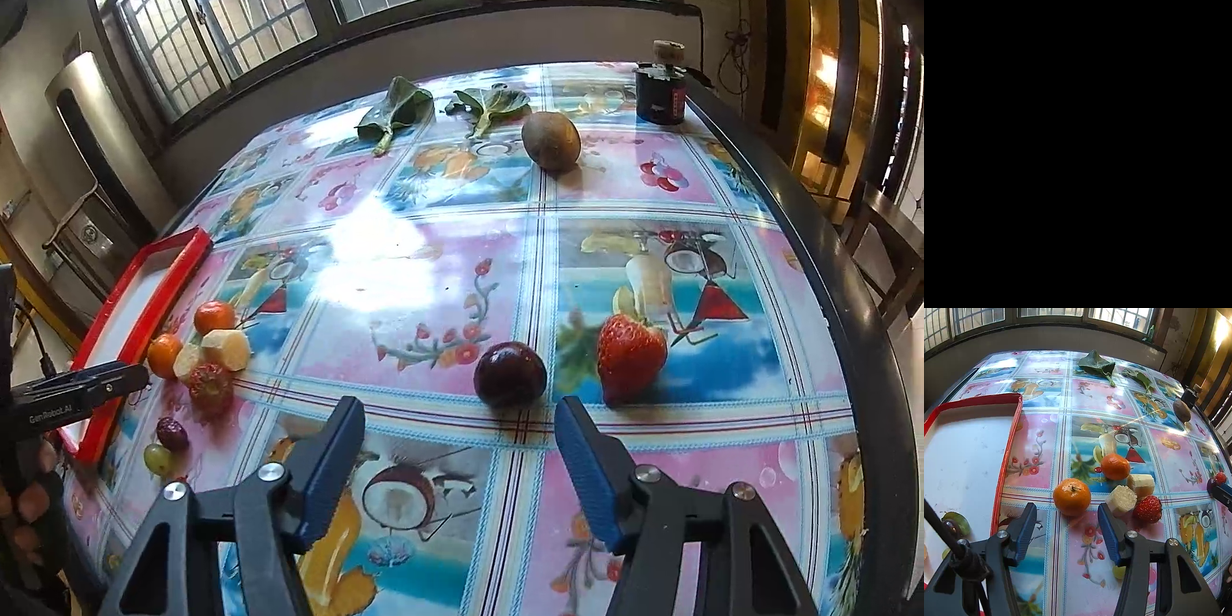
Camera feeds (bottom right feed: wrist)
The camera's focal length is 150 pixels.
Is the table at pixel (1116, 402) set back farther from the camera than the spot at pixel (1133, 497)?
yes
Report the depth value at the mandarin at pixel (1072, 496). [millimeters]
124 millimeters
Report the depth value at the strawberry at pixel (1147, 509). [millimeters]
133 millimeters
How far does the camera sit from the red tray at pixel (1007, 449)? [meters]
0.140 meters
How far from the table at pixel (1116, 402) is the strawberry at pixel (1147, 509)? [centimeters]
21.5 centimeters
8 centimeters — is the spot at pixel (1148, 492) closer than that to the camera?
no
